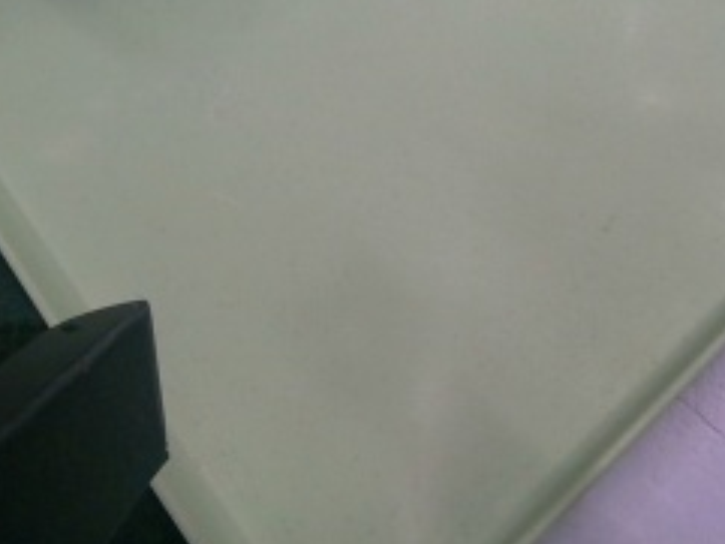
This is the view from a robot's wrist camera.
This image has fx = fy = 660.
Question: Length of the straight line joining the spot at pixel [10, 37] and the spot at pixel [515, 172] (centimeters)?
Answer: about 21.6cm

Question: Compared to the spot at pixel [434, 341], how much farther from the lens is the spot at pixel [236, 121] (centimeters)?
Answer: about 5.4cm

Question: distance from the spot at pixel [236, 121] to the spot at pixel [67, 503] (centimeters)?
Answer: about 18.1cm

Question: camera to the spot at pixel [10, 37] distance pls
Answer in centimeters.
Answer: about 27.9cm

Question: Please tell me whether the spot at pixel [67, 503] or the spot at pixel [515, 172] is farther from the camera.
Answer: the spot at pixel [515, 172]

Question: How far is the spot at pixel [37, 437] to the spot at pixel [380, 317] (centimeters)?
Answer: about 12.6cm

